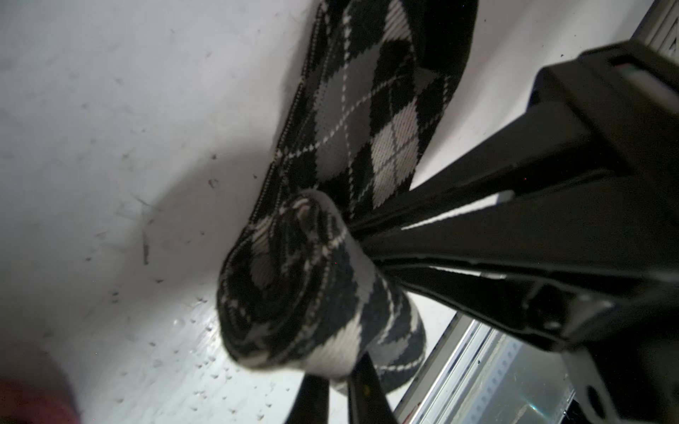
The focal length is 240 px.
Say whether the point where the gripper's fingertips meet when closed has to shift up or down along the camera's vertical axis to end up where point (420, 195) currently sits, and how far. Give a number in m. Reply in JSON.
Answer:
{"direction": "up", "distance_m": 0.054}

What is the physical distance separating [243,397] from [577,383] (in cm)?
13.6

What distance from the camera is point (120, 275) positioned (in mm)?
83

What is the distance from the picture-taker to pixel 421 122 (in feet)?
0.393

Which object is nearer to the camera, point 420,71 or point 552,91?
point 552,91

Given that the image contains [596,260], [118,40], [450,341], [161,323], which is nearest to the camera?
[596,260]

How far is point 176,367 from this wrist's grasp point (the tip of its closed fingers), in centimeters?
6.8

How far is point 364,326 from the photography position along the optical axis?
0.064m

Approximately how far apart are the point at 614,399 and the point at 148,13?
166mm

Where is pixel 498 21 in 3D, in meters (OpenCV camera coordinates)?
(0.100, -0.108, 0.148)

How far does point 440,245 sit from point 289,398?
124mm

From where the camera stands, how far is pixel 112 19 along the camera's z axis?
67 millimetres

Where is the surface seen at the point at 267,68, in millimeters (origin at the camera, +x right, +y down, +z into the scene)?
(-26, -49, 90)

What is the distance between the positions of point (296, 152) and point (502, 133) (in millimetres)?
71

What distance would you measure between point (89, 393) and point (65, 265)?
1.87 inches

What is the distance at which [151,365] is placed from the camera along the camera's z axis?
0.094 metres

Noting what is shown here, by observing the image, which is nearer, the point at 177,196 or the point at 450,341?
the point at 177,196

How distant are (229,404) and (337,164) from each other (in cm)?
12.0

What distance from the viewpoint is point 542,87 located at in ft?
0.260

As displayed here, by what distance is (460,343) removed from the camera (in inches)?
8.60

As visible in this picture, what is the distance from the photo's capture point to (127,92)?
0.237 ft

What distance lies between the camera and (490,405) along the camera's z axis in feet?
0.917

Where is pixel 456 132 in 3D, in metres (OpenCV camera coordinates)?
(0.075, -0.044, 0.152)

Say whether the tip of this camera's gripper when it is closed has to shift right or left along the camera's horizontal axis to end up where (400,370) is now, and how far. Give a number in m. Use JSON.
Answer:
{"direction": "right", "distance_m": 0.024}

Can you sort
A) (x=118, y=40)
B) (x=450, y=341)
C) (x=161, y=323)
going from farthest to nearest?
(x=450, y=341) → (x=161, y=323) → (x=118, y=40)

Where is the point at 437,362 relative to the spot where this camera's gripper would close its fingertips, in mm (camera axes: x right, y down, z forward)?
(89, 78, 117)

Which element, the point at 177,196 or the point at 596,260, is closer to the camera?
the point at 596,260
